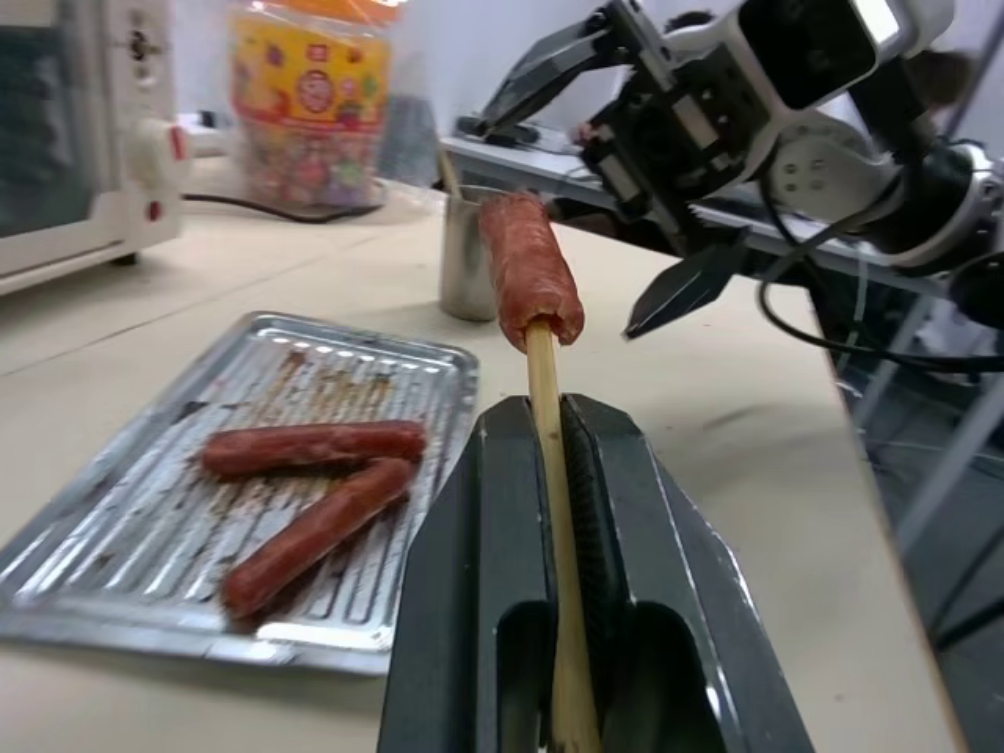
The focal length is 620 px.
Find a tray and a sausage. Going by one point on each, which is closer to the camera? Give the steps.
Tray: pixel (120, 563), depth: about 20.4 cm
Sausage: pixel (367, 493), depth: about 22.8 cm
Compare the depths: 20.4 < 22.8
Closer to the camera: tray
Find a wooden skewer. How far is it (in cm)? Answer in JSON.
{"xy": [573, 709], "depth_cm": 6.5}
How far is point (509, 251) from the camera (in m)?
0.140
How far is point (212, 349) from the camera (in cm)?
33.6
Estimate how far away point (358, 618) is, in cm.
20.3
